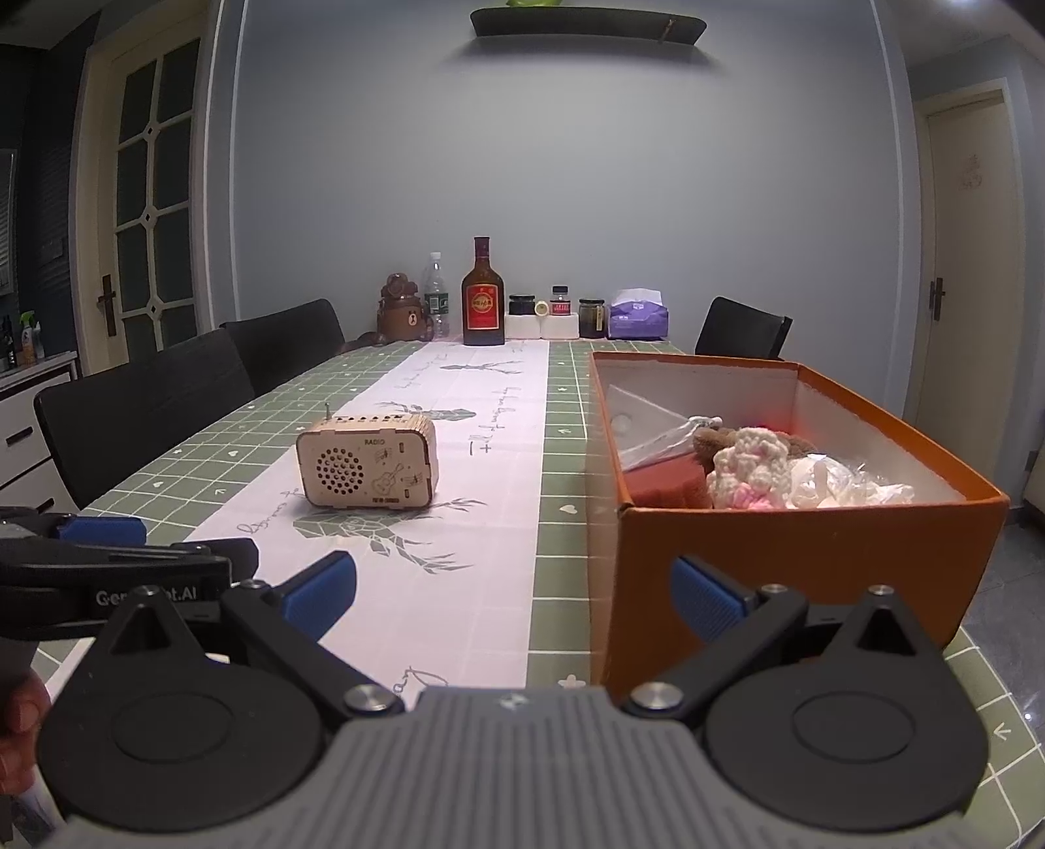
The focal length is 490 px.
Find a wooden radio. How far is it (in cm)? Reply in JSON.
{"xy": [357, 461], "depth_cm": 38.7}
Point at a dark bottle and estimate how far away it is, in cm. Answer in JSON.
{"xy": [481, 287], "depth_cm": 107.2}
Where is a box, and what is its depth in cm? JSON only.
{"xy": [919, 549], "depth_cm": 15.8}
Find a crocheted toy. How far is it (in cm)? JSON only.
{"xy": [752, 475], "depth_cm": 21.5}
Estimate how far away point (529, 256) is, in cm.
120.1
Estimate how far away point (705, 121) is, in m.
1.03
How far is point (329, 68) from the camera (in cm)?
102.6
